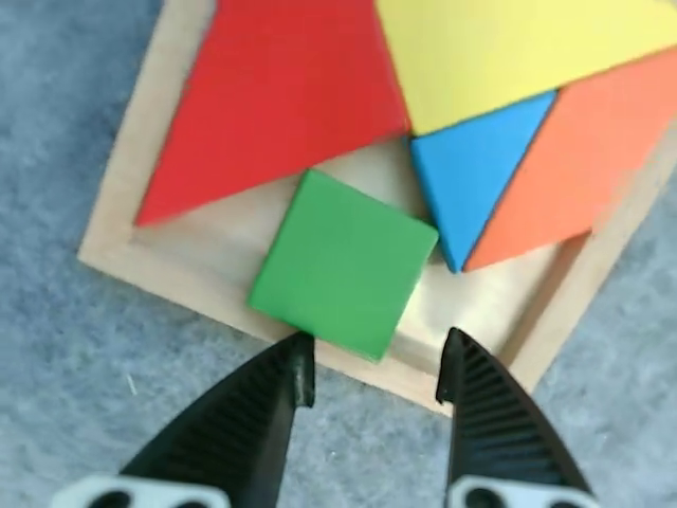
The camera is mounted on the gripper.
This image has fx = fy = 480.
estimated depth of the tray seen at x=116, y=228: 11 cm
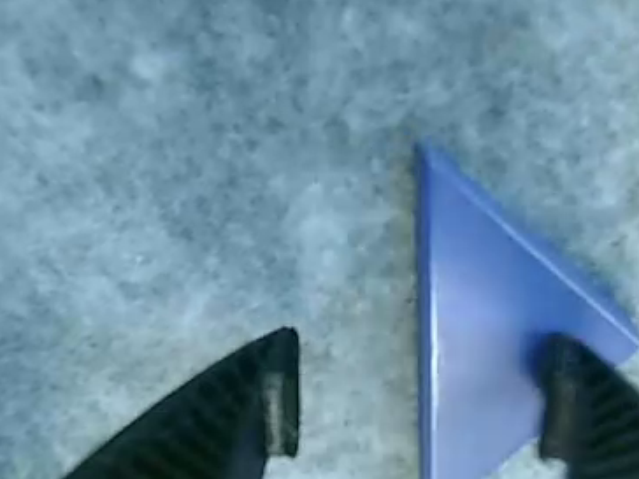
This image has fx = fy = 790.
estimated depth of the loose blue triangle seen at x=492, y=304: 11 cm
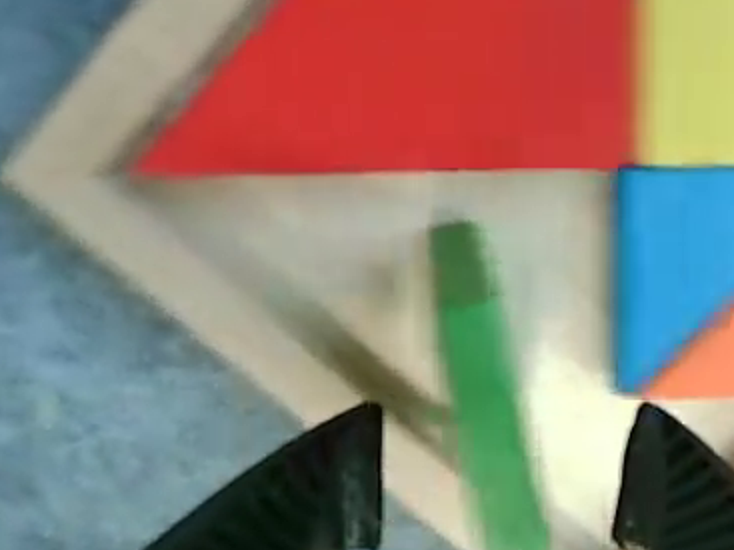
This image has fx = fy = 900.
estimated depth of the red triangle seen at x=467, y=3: 11 cm
